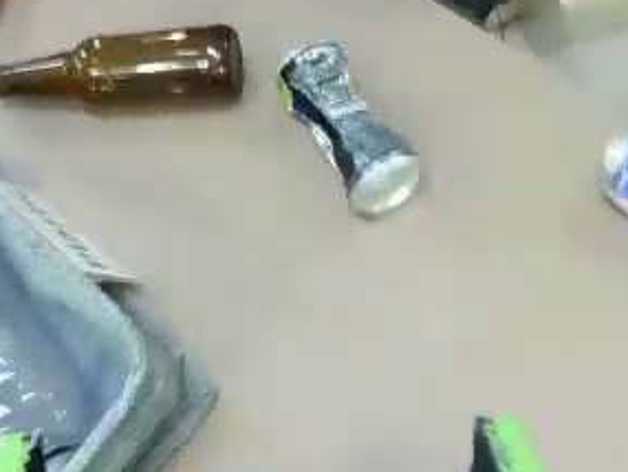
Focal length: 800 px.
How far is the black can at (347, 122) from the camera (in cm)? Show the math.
Real span ≈ 12.0 cm
Edge pixels: (302, 49), (399, 206)
Apparent span = √((399 - 302)² + (206 - 49)²) = 185 px
Distance from the camera = focal length × real span / apparent span = 800 × 12.0 / 185 = 51.9 cm
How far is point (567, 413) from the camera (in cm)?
43.6
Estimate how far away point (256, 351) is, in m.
0.486
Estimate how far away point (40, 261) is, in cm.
41.9
